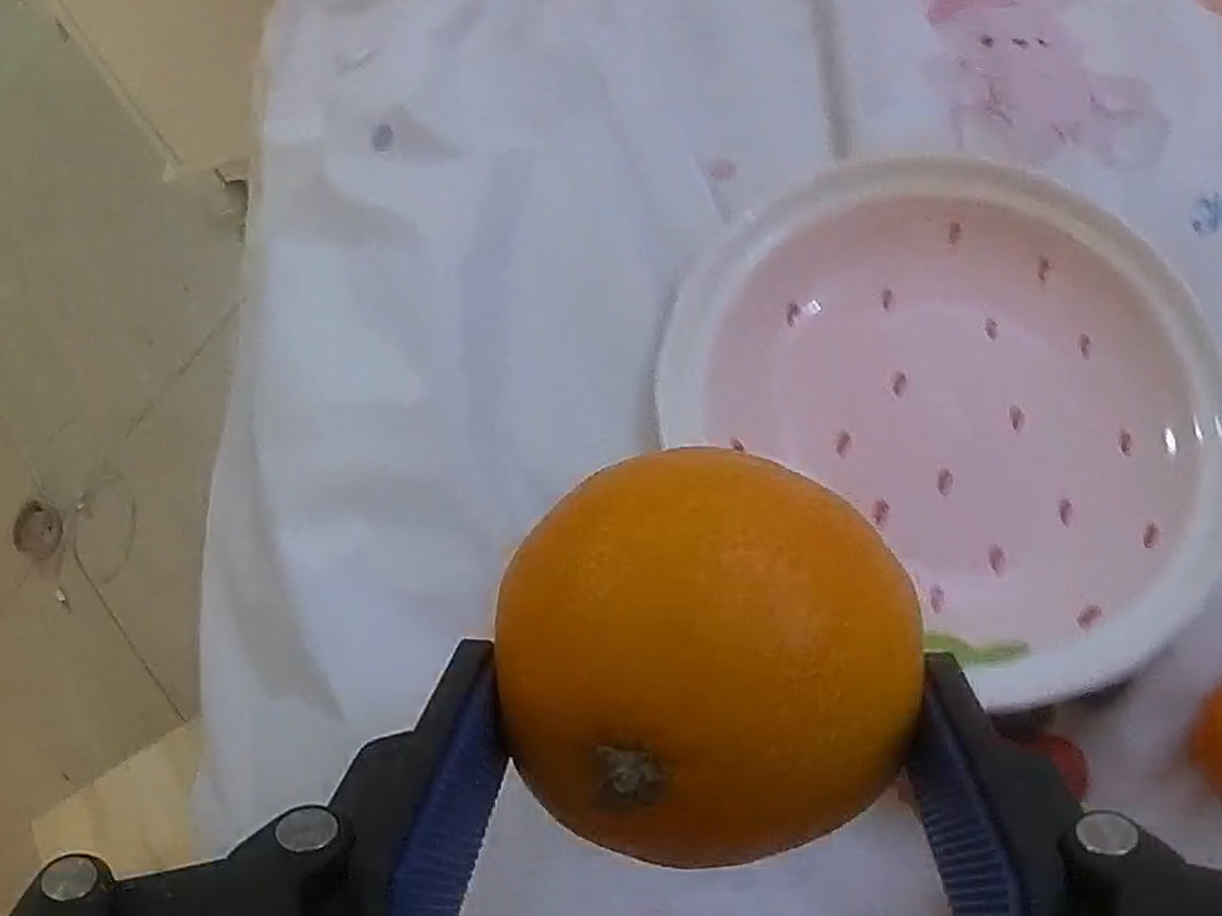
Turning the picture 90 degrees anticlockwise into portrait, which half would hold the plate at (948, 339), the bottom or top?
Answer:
top
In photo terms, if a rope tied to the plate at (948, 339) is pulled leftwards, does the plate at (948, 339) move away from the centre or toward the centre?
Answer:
toward the centre
